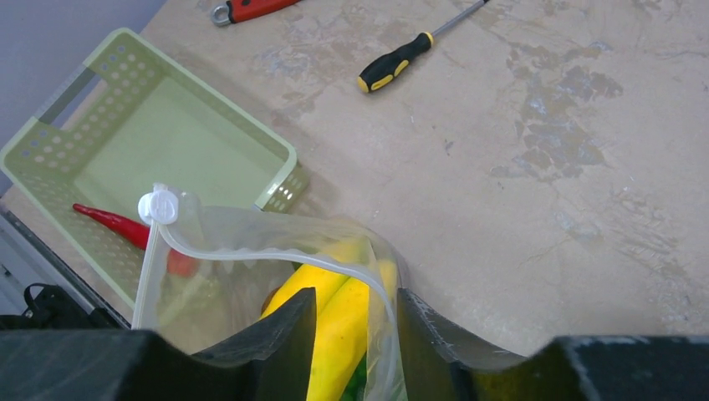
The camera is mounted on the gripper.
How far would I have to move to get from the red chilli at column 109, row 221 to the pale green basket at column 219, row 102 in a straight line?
0.193 m
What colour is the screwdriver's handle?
Black and yellow
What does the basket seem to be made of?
The basket seems to be made of plastic.
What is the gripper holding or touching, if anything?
It seems to be at a clear zip bag with yellow items inside, though it's hard to tell if it is gripping it.
